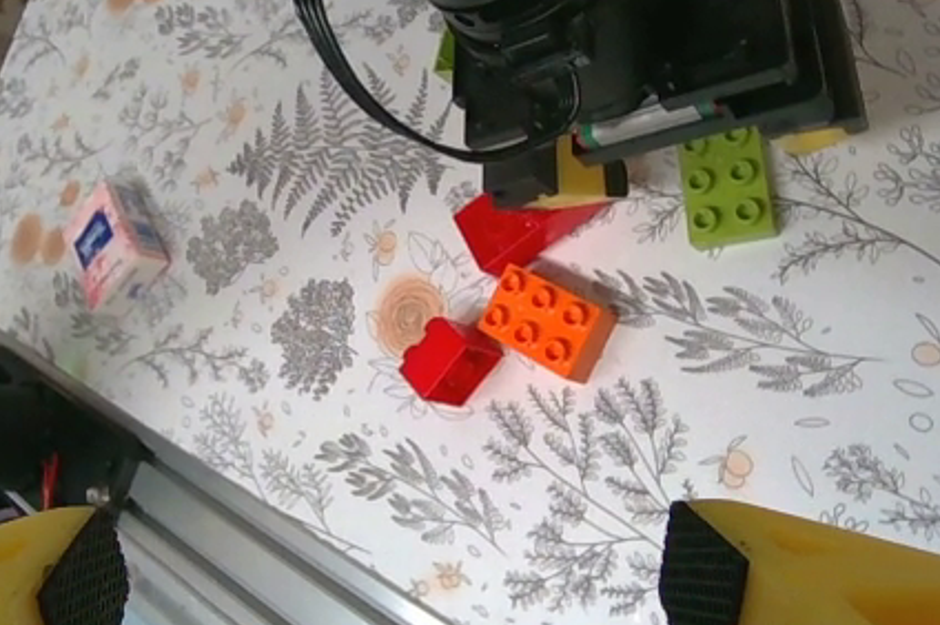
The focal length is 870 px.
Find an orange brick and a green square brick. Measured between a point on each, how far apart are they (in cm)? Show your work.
Orange brick: pixel (542, 320), depth ≈ 35.4 cm
Green square brick: pixel (723, 169), depth ≈ 33.5 cm
Difference across the image ≈ 9.1 cm
Depth difference = 35.4 - 33.5 = 1.9 cm
Straight-line distance = √(difference across the image² + depth difference²) = √(9.1² + 1.9²) = 9.3 cm
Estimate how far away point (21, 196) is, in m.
0.665
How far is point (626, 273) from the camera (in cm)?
35.9
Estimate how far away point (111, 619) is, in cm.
9.1
